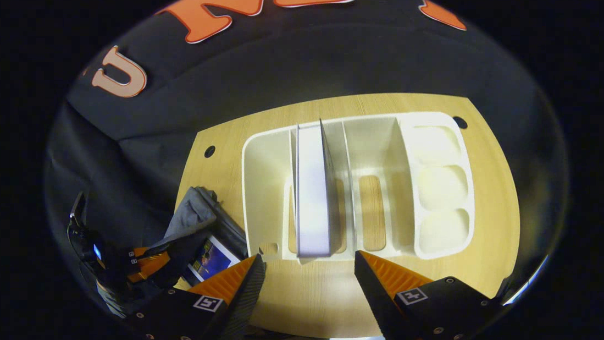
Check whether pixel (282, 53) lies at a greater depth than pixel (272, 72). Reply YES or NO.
NO
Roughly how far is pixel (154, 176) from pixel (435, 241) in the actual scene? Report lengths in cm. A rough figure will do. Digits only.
113
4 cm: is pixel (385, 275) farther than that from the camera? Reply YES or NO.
YES
